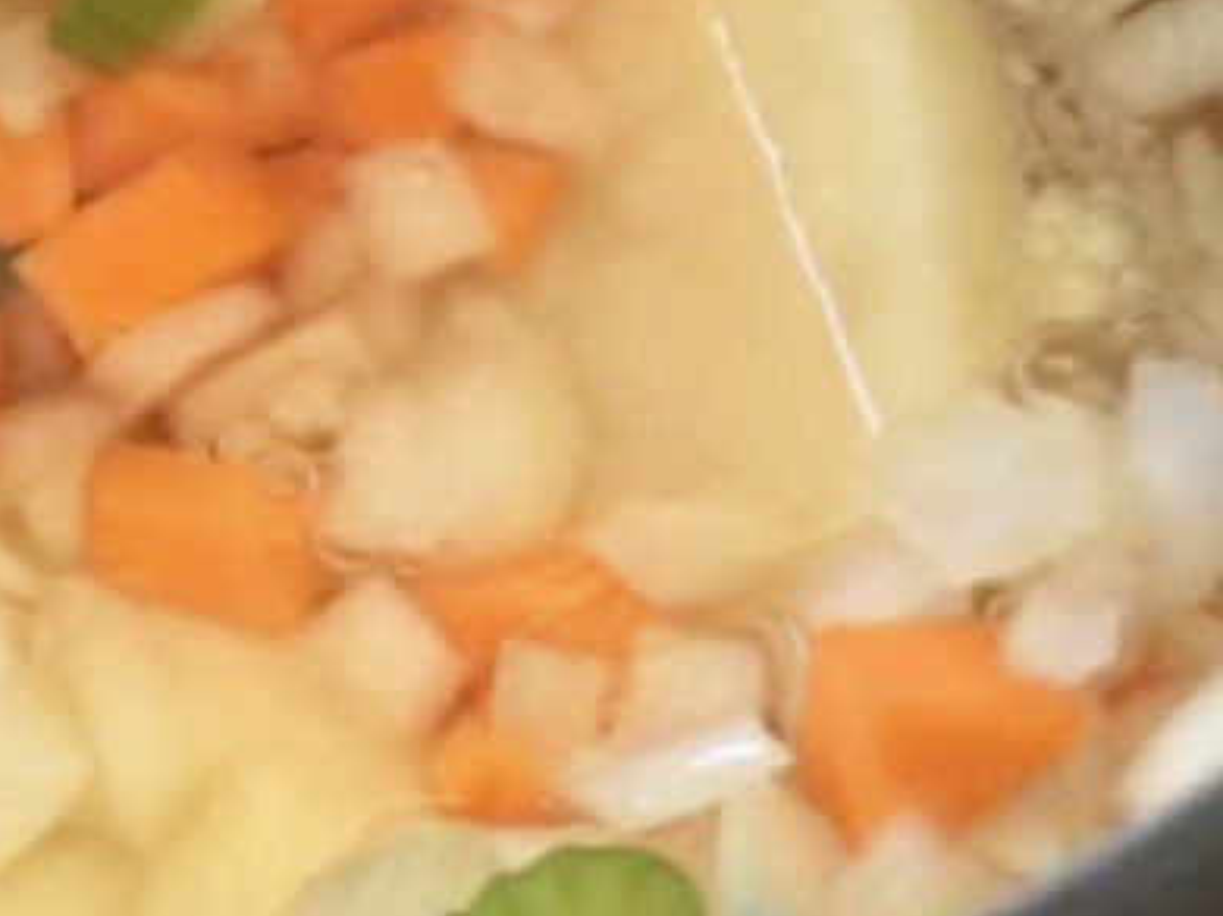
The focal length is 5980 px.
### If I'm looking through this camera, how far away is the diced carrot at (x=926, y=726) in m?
0.343 m

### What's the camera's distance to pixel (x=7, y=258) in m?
0.384 m

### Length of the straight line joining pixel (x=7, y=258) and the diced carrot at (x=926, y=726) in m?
0.072 m

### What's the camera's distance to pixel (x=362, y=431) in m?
0.368 m

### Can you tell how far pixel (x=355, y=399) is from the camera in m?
0.370 m

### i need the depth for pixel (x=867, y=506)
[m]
0.356 m

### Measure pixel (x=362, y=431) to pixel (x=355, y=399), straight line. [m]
0.003 m

